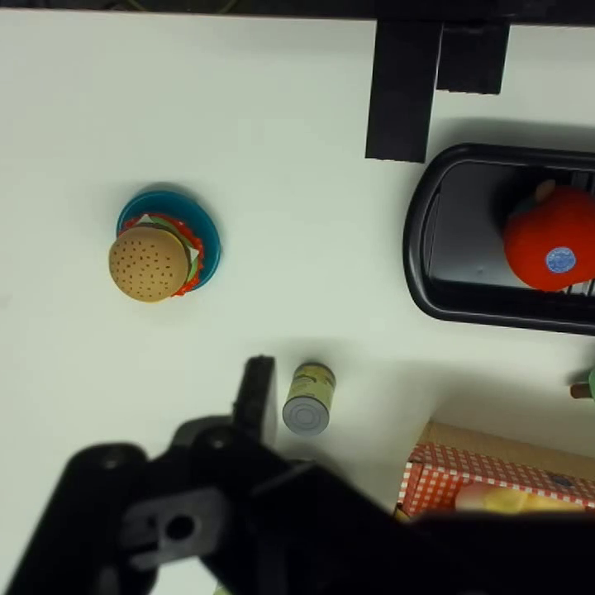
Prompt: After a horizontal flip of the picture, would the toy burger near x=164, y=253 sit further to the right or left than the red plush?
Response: Right

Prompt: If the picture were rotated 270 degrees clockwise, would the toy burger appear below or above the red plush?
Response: Below

